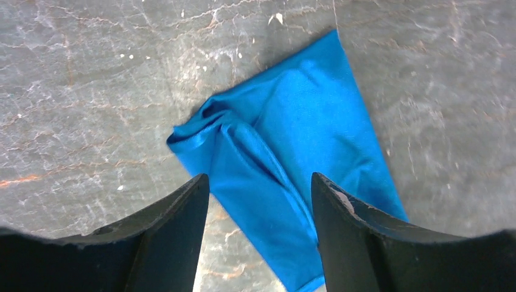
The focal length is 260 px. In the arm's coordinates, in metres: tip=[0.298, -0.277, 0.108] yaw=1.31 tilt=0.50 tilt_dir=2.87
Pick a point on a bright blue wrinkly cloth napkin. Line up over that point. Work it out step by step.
Bright blue wrinkly cloth napkin: at (283, 128)
Where the gripper would land: (258, 128)
Error right in the picture ≈ 0.023 m
Error up in the picture ≈ 0.001 m
Picture right, in the arm's axes = (cos(yaw), sin(yaw)) = (cos(1.31), sin(1.31)) = (0.258, 0.966)
Picture up, in the arm's axes = (-sin(yaw), cos(yaw)) = (-0.966, 0.258)
Move = error right × picture right + error up × picture up = 0.023 × (0.258, 0.966) + 0.001 × (-0.966, 0.258) = (0.005, 0.022) m
Goal = tip + move = (0.298, -0.277) + (0.005, 0.022) = (0.303, -0.255) m
Length of the move = √(0.005² + 0.022²) = 0.023 m
Already lined up (within 0.02 m)? 0.023 ≥ 0.02, so no
